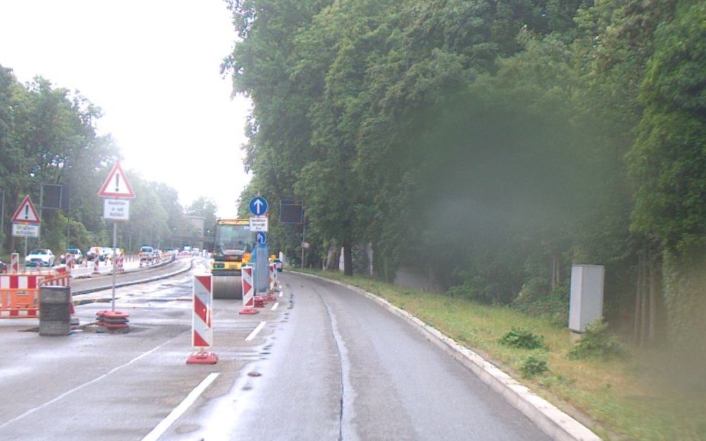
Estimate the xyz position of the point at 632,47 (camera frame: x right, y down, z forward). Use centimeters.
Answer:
(549, -324, 2175)

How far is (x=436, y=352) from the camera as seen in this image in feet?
60.9

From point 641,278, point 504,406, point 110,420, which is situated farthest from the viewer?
point 641,278

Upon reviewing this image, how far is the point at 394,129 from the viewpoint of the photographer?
168ft

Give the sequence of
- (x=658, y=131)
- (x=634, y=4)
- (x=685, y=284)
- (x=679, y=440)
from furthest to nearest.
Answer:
(x=634, y=4) → (x=685, y=284) → (x=658, y=131) → (x=679, y=440)

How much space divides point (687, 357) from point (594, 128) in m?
5.59

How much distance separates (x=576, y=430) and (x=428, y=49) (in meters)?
43.0

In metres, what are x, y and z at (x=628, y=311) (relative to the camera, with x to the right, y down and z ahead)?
(6.08, 1.90, 24.24)

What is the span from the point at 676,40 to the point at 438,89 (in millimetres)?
30697

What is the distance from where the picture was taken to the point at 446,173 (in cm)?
4431

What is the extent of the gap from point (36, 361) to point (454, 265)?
3779cm

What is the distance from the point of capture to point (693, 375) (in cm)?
1472

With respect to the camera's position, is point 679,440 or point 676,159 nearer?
point 679,440

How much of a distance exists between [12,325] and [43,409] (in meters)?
13.2

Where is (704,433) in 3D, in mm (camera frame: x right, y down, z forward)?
(2733, 1575, 8511)

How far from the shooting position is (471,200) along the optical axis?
3446cm

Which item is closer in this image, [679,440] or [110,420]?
[679,440]

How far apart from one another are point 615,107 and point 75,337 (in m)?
11.9

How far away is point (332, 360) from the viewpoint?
54.6ft

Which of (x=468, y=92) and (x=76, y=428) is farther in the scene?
(x=468, y=92)

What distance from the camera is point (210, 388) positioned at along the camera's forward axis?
13.0 metres

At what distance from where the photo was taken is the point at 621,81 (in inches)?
810

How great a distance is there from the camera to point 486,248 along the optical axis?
34.8 m
